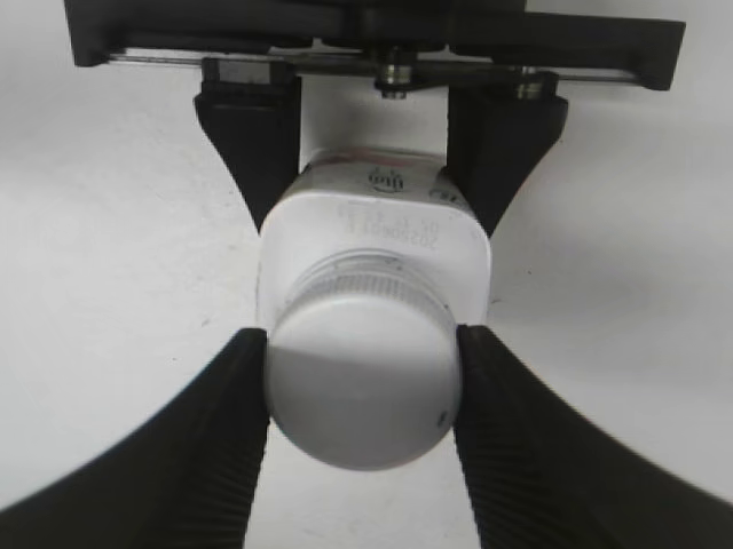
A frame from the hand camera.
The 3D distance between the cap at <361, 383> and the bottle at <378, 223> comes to 4 cm.
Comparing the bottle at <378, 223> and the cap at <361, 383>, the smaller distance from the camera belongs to the cap.
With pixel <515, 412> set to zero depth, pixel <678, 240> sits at 15 cm.
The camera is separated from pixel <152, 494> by 7 cm.
